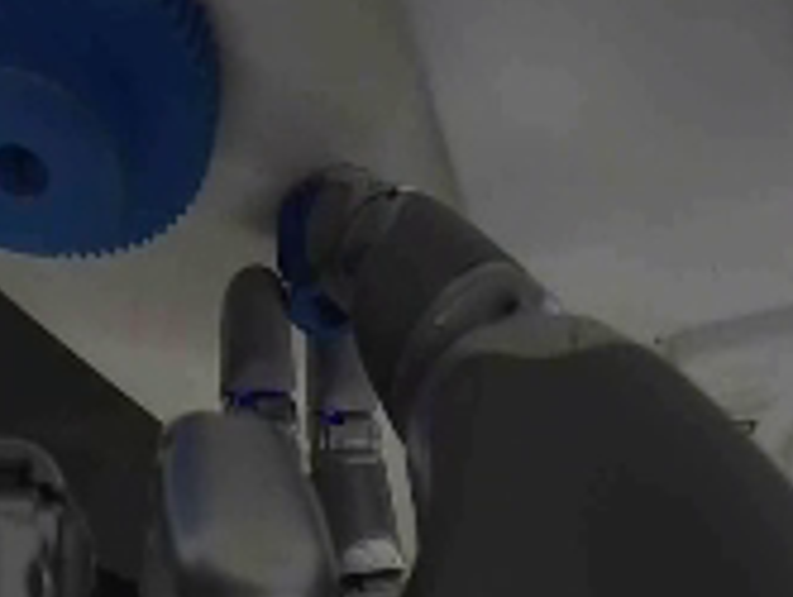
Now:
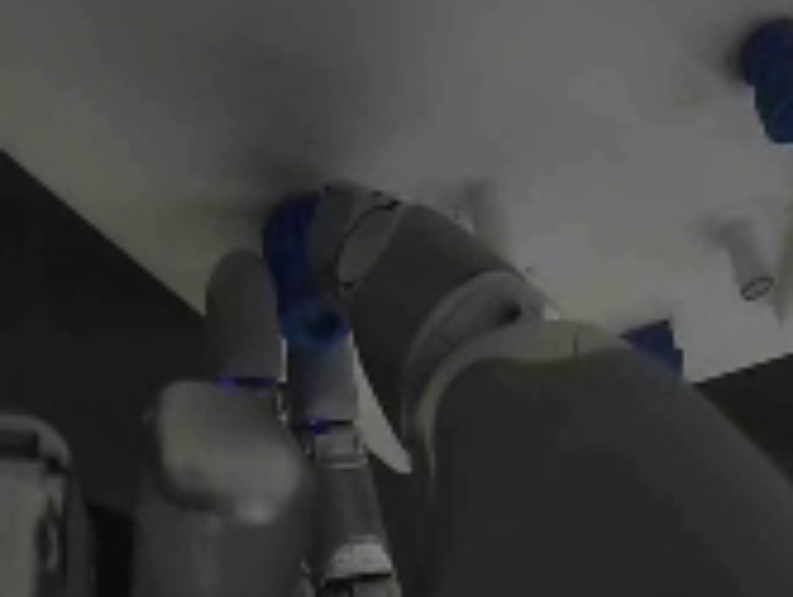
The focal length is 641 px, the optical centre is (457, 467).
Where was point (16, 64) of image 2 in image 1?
[150, 371]
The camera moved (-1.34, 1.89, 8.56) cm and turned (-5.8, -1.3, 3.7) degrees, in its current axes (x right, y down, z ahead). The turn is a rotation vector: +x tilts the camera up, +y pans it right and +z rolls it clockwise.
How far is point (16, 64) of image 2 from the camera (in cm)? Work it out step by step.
Match in image 1: (150, 371)
Lens distortion: too large to triangulate
Estimated depth ≈ 8.1 cm
